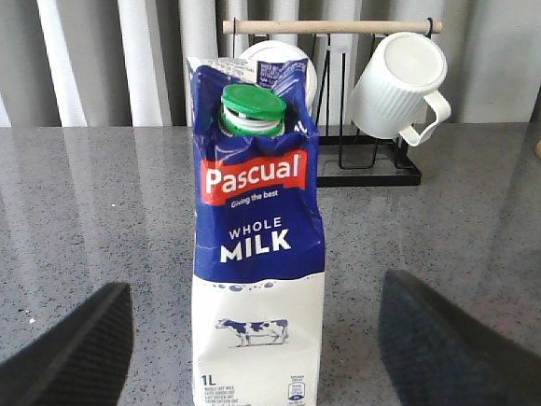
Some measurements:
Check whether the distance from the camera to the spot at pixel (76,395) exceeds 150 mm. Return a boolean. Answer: false
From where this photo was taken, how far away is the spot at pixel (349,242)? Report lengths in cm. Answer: approximately 44.8 cm
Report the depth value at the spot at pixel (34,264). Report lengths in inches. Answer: approximately 16.2 in
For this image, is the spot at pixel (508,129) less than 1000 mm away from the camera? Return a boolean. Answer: true
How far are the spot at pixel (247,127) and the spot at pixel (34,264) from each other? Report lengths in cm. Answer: approximately 30.2 cm
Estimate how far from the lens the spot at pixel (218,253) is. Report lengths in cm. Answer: approximately 21.7 cm
